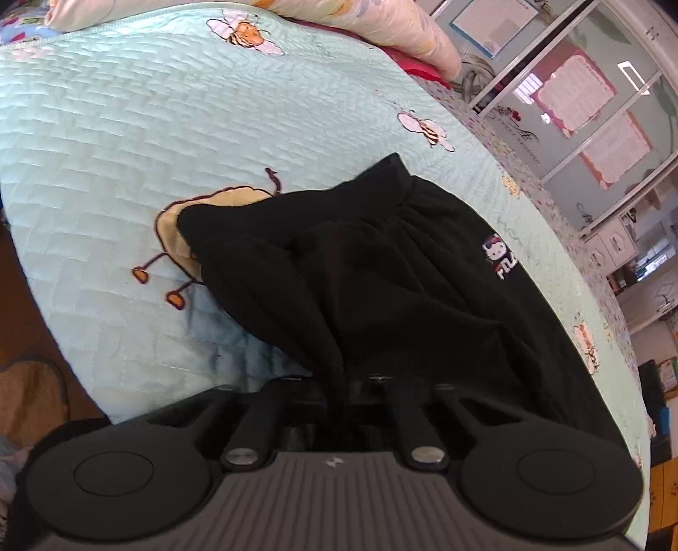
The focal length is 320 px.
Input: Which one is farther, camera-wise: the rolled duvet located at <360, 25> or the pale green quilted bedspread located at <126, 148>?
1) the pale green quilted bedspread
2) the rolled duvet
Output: 2) the rolled duvet
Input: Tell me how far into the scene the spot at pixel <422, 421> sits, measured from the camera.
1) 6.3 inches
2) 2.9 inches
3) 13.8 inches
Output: 2) 2.9 inches
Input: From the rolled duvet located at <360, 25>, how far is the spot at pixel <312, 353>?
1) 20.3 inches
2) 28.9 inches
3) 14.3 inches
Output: 2) 28.9 inches
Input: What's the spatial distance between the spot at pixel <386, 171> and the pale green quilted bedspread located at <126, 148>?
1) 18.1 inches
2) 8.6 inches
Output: 2) 8.6 inches
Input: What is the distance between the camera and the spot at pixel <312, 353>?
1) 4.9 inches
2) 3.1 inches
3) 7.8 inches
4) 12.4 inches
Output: 1) 4.9 inches
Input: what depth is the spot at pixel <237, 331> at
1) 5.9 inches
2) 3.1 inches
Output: 1) 5.9 inches
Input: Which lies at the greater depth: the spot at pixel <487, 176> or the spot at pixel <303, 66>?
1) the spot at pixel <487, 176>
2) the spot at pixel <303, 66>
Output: 1) the spot at pixel <487, 176>
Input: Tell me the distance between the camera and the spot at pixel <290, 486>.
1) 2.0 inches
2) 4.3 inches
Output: 1) 2.0 inches
